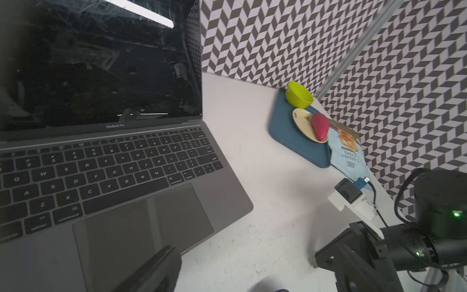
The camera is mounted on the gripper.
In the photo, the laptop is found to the left of the gripper.
